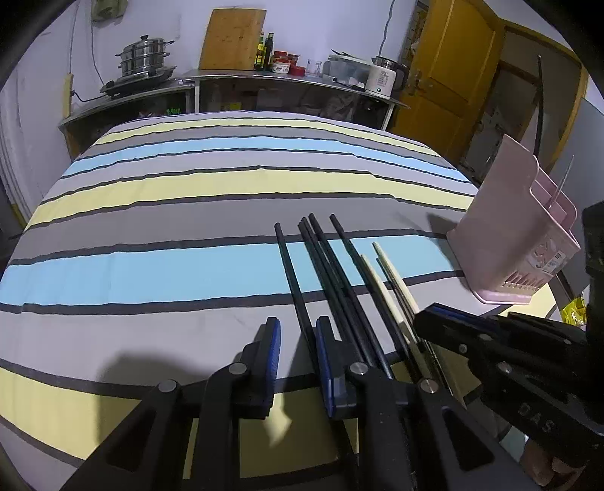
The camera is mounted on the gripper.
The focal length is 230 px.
Operator: camera to the spot at (299, 81) distance pls
Answer in centimeters. Round it. Number only.
Robot: 80
Operator: From the camera, how far is the spot at (144, 186) in centimeters? Round it. Number only.
Robot: 19
Operator: which one closer to camera, the spot at (242, 269) or the spot at (212, 131)?
Robot: spot at (242, 269)
Operator: From the camera's viewpoint, is the spot at (251, 88) closer in than the spot at (356, 328)?
Robot: no
